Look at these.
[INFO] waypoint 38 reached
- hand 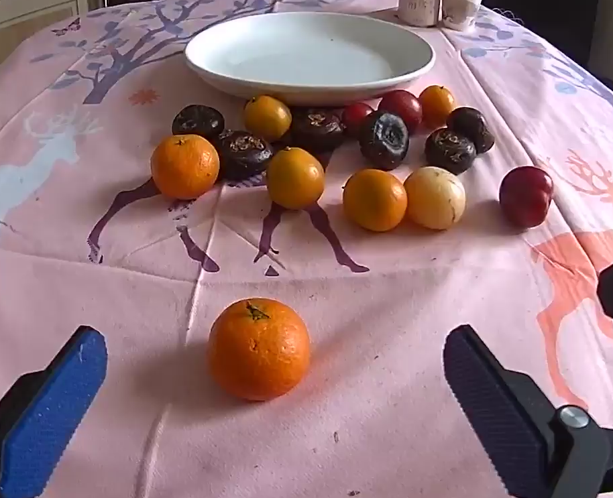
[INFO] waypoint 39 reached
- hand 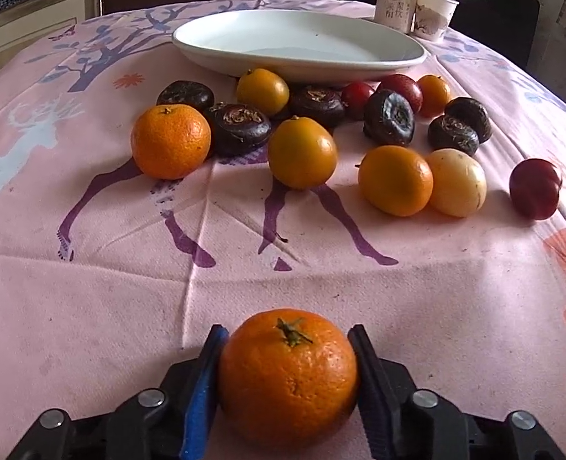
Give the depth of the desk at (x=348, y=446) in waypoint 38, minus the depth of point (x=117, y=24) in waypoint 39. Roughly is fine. -31 cm.
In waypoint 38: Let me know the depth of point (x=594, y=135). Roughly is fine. 35 cm.
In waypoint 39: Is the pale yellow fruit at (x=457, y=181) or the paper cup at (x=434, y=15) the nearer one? The pale yellow fruit.
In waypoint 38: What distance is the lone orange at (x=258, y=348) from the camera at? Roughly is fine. 16 cm.
